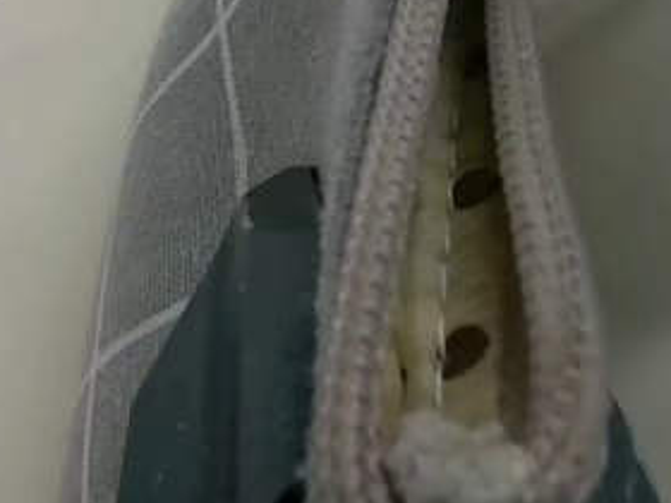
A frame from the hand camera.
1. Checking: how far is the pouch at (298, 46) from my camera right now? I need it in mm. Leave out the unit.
109
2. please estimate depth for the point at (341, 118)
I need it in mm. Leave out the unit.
69
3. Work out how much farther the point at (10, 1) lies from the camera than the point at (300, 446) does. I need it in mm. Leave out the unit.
210
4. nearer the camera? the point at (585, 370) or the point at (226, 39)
point at (585, 370)
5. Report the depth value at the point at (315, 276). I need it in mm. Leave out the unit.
67
